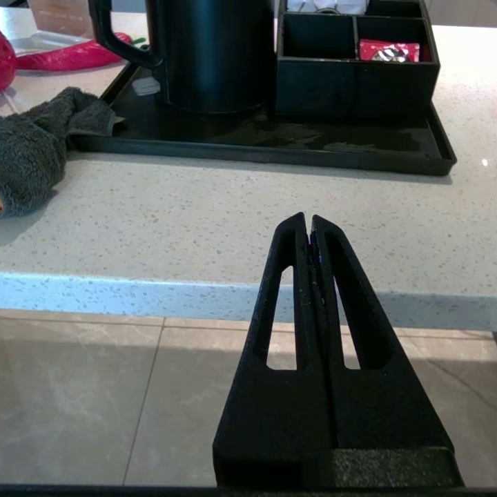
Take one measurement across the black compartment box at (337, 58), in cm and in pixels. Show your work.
Actual size ~ 16.2 cm
Edge pixels: (277, 58), (437, 58)
Size in pixels = 437 - 277 = 160 px
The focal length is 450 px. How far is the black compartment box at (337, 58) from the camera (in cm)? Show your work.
Distance = focal length * actual size / size in pixels = 450 * 16.2 / 160 = 45.6 cm
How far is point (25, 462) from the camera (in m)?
1.092
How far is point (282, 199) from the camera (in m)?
0.385
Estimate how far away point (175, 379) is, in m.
1.255
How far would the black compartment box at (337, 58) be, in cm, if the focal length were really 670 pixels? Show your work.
Distance = focal length * actual size / size in pixels = 670 * 16.2 / 160 = 67.8 cm
